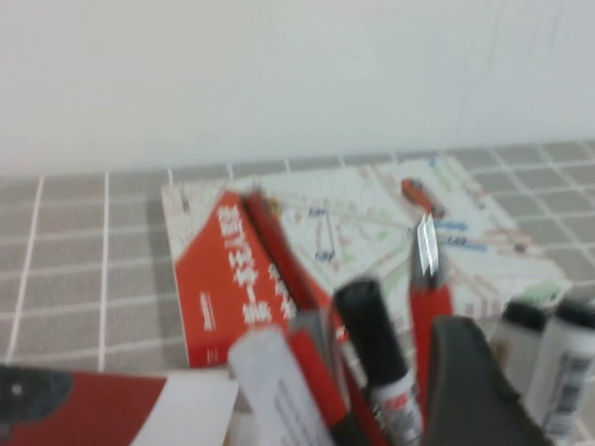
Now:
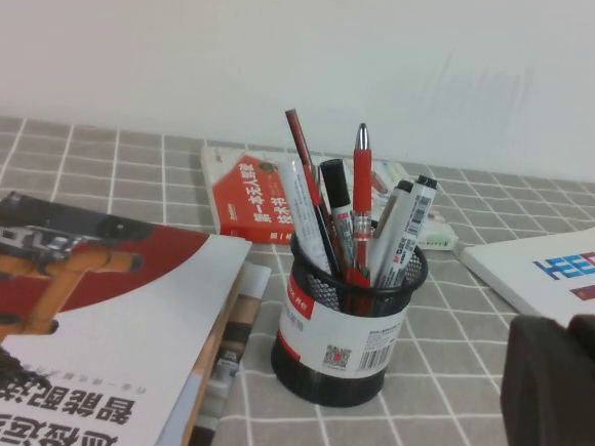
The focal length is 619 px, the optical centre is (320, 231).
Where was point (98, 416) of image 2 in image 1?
out of view
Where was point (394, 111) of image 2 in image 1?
[433, 81]
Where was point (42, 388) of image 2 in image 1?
out of view
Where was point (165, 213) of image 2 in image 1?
[104, 327]
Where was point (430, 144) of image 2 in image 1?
[489, 117]
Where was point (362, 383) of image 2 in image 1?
out of view
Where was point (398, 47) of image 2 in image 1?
out of view
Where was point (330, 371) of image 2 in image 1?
out of view
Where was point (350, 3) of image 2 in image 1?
out of view
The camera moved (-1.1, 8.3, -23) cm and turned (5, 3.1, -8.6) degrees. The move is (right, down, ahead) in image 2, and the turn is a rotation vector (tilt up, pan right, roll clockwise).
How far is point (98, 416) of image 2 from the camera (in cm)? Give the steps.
Match in image 1: out of view, so can't triangulate
Estimated depth ≈ 34.7 cm
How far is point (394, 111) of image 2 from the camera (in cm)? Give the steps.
Match in image 1: (433, 81)
Lens distortion: small
Corrected for the turn = (433, 81) rotated by (-5, -3.1, 8.6) degrees = (414, 154)
Disparity in y = 154 - 111 = 43 px
Pixels from centre = 154 - 231 = -77 px
Depth = (focal length * move down - pixels from centre * move ahead) / disparity = (619 * 8.3 - (-77) * (-23)) / 43 = (5137.7 - 1771) / 43 = 3366.7 / 43 = 78.3 cm
